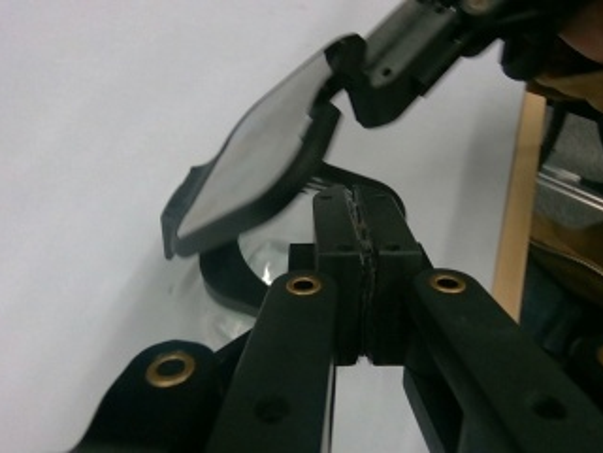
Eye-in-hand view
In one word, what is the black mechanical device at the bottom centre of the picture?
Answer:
Gripper
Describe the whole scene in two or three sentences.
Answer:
A black gripper with brass-coloured rings at its joints reaches in from the bottom over a white surface. Beyond its closed fingers is a clear object with a black rim, with a tilted grey panel edged in black above it. Another black mechanical arm comes in from the top right, and a wooden edge runs down the right side.
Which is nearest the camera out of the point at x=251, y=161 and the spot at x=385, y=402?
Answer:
The point at x=251, y=161.
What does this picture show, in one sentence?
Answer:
It shows two black mechanical arms over a white surface, near a clear object with a black rim and a tilted grey panel with black edges.
